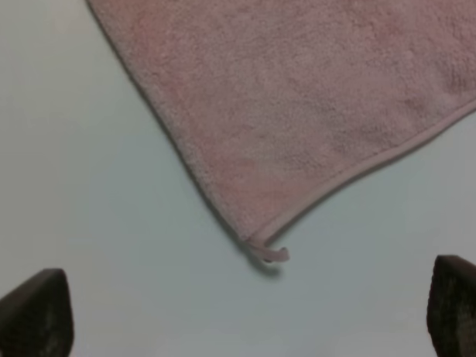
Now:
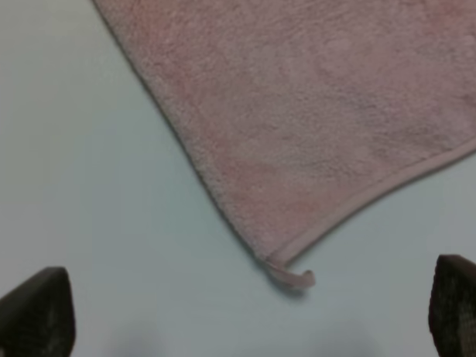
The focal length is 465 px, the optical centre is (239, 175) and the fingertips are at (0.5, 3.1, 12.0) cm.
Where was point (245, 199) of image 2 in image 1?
[229, 188]
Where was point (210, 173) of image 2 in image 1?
[199, 166]
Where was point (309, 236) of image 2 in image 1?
[283, 218]
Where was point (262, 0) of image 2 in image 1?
[241, 22]
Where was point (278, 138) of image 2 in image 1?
[255, 136]
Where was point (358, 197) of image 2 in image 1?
[323, 185]
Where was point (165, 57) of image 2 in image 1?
[161, 68]
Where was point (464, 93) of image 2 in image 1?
[406, 98]
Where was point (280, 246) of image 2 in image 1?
[260, 227]
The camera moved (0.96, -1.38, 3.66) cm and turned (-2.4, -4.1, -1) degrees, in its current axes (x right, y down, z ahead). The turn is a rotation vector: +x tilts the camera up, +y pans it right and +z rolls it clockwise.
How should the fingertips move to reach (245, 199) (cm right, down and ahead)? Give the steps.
In image 1: (229, 188)
Lens distortion: small
With the camera's turn undone = (229, 188) rotated by (2.4, 4.1, 1) degrees = (262, 169)
Parallax in y = 169 − 199 = -30 px
Pixels from centre = 169 − 175 = -6 px
Depth = (focal length × move down − pixels from centre × move ahead) ÷ parallax = (465 × (-1.38) − (-6) × 3.66) ÷ (-30) = (-641.7 − (-21.96)) ÷ (-30) = -619.74 ÷ (-30) = 20.7 cm
Right of the camera = (x − centre x) × depth ÷ focal length = (245 − 239) × 20.7 ÷ 465 = 0.3 cm
Down from the camera = (y − centre y) × depth ÷ focal length = (199 − 175) × 20.7 ÷ 465 = 1.1 cm
From the fingertips = (right, down, depth) − fingertips = (0.3, 1.1, 20.7) − (0.5, 3.1, 12.0) = (-0.2, -2.0, 8.7) cm
Between the fingers? no
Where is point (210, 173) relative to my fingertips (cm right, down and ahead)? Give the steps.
In image 1: (199, 166)
Lens distortion: small
With the camera's turn undone = (199, 166) rotated by (2.4, 4.1, 1) degrees = (233, 146)
Parallax in y = 146 − 173 = -27 px
Pixels from centre = 146 − 175 = -29 px
Depth = (focal length × move down − pixels from centre × move ahead) ÷ parallax = (465 × (-1.38) − (-29) × 3.66) ÷ (-27) = (-641.7 − (-106.14)) ÷ (-27) = -535.56 ÷ (-27) = 19.8 cm
Right of the camera = (x − centre x) × depth ÷ focal length = (210 − 239) × 19.8 ÷ 465 = -1.2 cm
Down from the camera = (y − centre y) × depth ÷ focal length = (173 − 175) × 19.8 ÷ 465 = -0.1 cm
From the fingertips = (right, down, depth) − fingertips = (-1.2, -0.1, 19.8) − (0.5, 3.1, 12.0) = (-1.7, -3.2, 7.8) cm
Between the fingers? no
